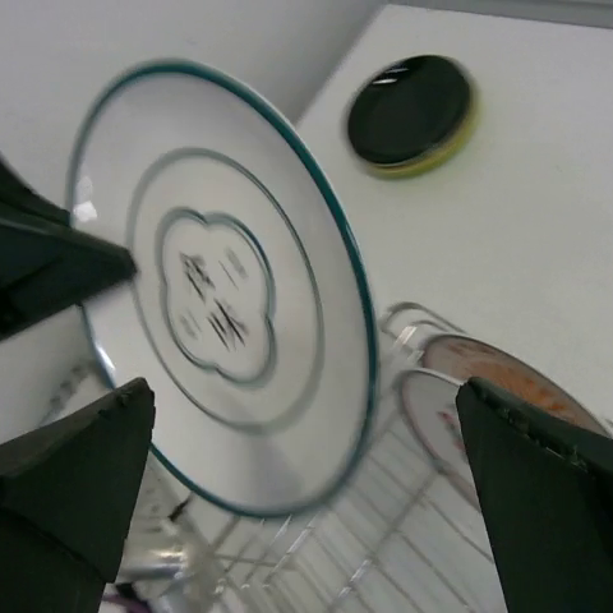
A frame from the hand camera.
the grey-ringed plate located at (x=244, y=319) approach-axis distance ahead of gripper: 5cm.
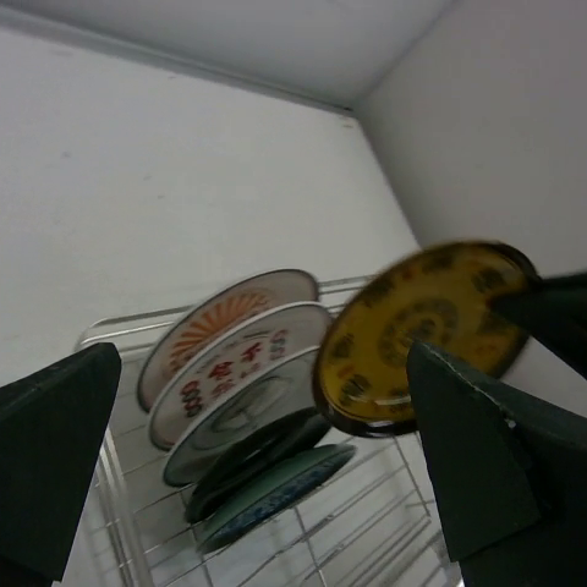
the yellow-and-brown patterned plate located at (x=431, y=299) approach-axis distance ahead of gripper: 9cm.
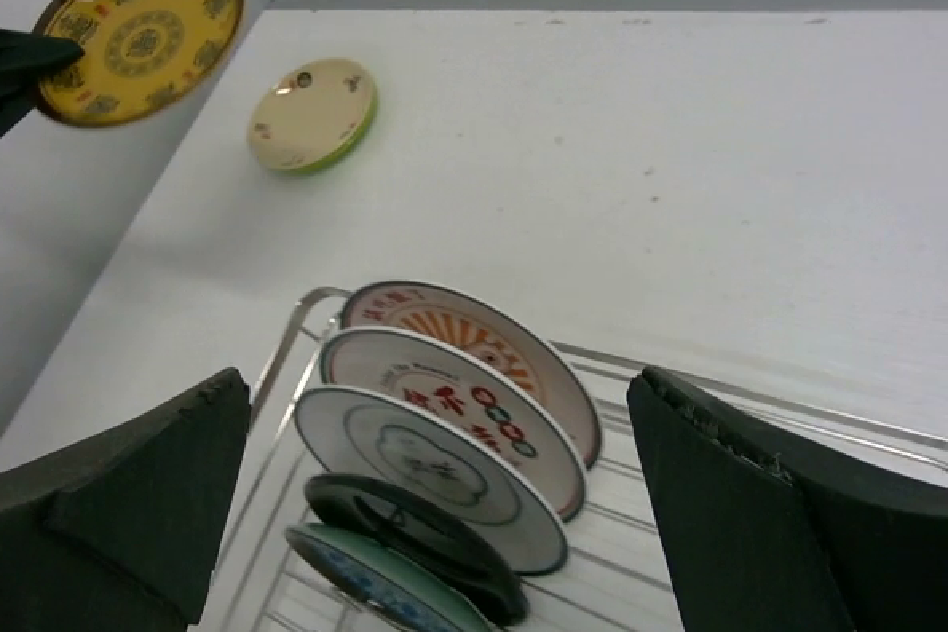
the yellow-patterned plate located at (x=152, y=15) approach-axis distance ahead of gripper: 32cm.
